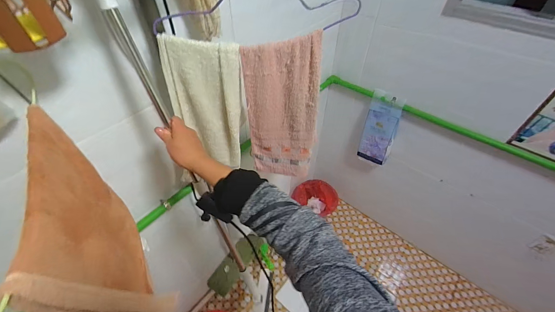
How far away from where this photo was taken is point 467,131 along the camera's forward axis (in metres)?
1.101

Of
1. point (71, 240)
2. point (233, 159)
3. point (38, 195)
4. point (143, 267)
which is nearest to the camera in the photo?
point (38, 195)

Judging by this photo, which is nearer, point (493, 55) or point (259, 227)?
point (259, 227)

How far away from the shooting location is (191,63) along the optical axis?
489 mm

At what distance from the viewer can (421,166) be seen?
141.0 cm

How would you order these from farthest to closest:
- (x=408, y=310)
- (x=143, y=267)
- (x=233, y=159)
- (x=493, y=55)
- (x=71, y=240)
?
(x=408, y=310)
(x=493, y=55)
(x=233, y=159)
(x=143, y=267)
(x=71, y=240)

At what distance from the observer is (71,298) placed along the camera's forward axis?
10.65 inches

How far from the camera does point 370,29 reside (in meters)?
1.014

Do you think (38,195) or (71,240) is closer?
(38,195)

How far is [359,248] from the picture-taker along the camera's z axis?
4.917ft

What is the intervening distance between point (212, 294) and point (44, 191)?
3.807 feet

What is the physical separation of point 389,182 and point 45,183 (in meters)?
1.509

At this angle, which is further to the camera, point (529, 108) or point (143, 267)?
point (529, 108)

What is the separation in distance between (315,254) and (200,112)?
401mm

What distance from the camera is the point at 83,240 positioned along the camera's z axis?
37.1 centimetres

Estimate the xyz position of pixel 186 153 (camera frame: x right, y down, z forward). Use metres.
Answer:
(-0.161, -0.004, 0.447)

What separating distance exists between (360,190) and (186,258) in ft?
3.631

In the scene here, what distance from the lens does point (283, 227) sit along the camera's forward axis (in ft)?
1.235

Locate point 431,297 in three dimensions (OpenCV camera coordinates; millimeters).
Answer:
(795, 730, 1293)

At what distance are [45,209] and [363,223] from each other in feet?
5.175

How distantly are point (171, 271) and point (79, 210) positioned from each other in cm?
79.1

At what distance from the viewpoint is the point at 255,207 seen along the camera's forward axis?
1.308 ft

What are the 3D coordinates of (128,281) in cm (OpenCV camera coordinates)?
(-27.4, 23.1, 46.2)
